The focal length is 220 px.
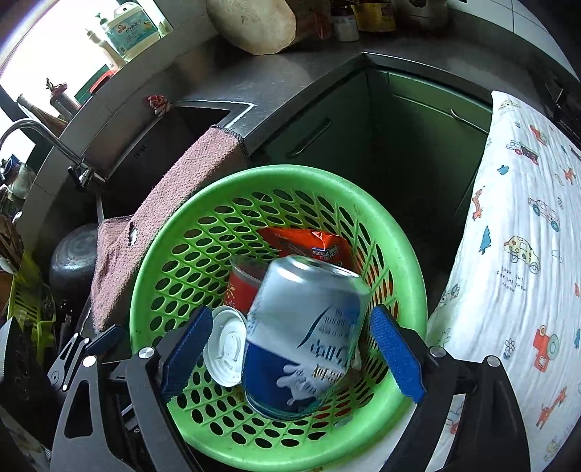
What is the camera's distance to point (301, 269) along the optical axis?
0.435 feet

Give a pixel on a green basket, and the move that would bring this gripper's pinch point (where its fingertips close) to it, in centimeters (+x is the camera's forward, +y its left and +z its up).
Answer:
(155, 254), offset (8.6, 14.9, 2.9)

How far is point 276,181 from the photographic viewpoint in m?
0.21

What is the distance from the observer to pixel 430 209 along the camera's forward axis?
630mm

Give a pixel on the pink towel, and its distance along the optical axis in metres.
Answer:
(175,188), 0.290 metres

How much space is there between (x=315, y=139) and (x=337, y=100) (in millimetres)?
105

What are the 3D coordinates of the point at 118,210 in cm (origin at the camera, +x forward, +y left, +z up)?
(51.0, 50.5, 10.9)

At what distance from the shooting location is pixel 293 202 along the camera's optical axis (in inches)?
8.86

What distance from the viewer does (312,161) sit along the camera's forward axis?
1.413 ft

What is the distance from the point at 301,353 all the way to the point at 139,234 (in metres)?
0.29

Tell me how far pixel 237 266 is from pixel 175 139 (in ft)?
1.75

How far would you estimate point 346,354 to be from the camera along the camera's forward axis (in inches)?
4.89

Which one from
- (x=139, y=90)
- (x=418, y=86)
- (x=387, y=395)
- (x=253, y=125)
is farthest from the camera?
(x=139, y=90)

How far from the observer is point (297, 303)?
4.94 inches

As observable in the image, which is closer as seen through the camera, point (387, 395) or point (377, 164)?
point (387, 395)

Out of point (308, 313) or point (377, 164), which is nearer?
point (308, 313)

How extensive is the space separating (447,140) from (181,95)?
75.5 cm

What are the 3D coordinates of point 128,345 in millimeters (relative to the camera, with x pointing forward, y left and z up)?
(267, 263, -161)

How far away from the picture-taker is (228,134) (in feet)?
0.99
